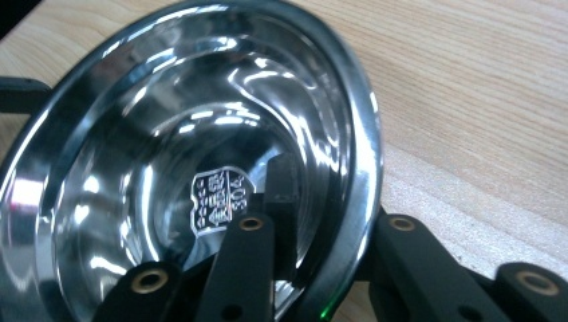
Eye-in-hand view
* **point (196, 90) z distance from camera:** 0.136 m.
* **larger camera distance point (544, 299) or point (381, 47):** Point (381, 47).
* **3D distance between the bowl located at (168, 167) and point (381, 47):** 0.113 m.
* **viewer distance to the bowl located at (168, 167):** 0.135 m.
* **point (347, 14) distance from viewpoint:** 0.149 m.
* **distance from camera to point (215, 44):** 0.121 m.
